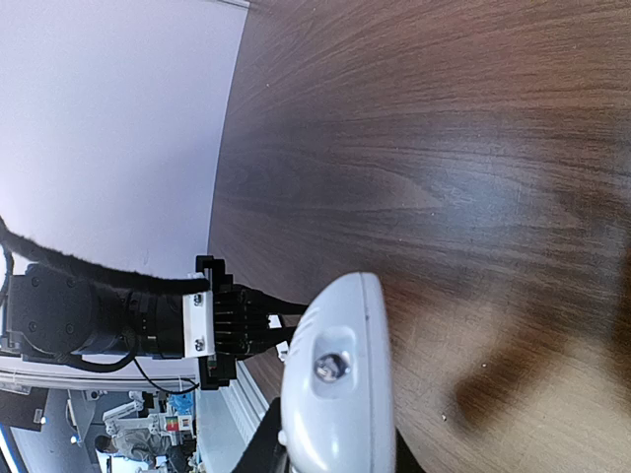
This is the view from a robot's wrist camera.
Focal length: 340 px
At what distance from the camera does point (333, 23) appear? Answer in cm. 29.9 cm.
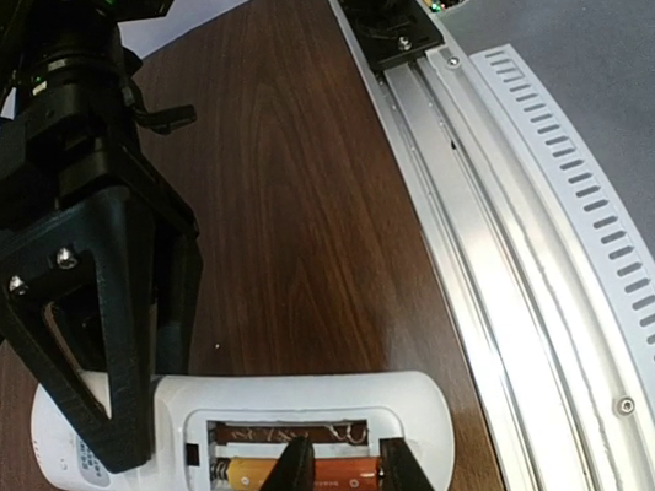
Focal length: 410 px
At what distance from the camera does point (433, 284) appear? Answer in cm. 24.1 cm.
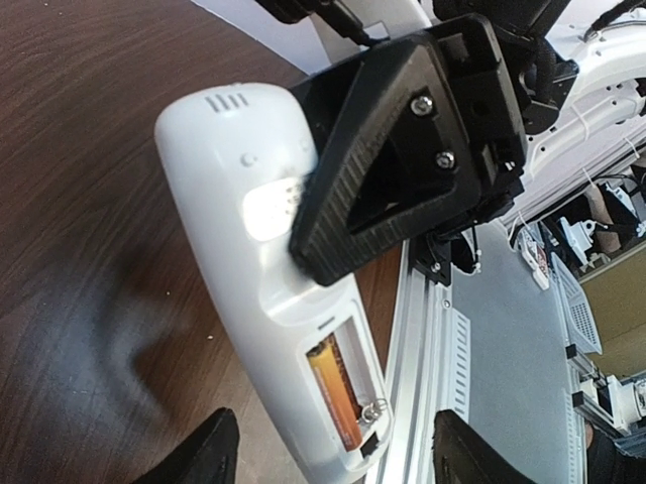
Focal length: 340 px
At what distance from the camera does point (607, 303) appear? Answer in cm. 212.1 cm.
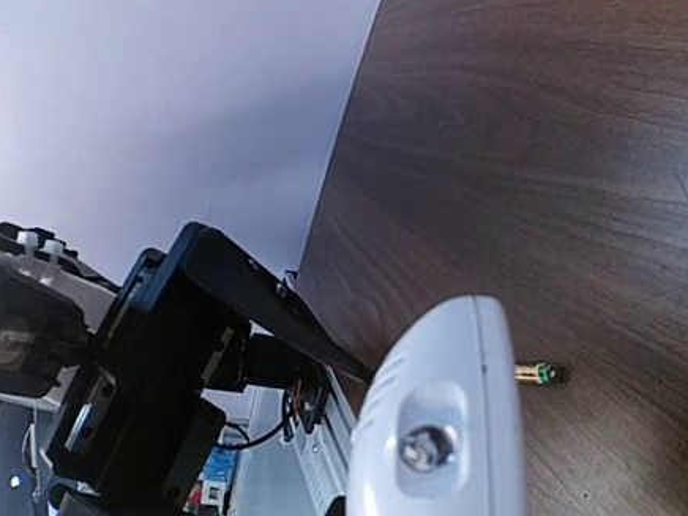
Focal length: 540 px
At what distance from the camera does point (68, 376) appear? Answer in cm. 18.0 cm.
